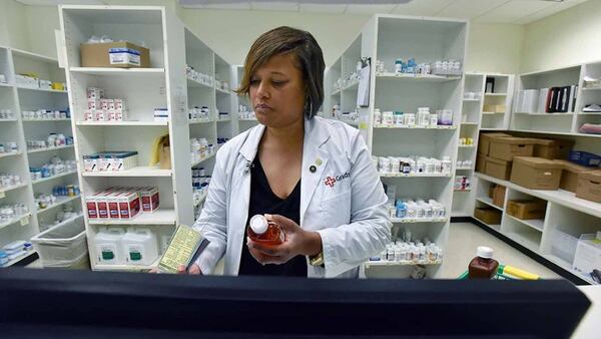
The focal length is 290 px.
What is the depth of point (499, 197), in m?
4.324
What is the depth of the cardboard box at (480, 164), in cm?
472.3
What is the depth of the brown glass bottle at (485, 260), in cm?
98.2
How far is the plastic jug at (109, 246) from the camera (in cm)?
242.0
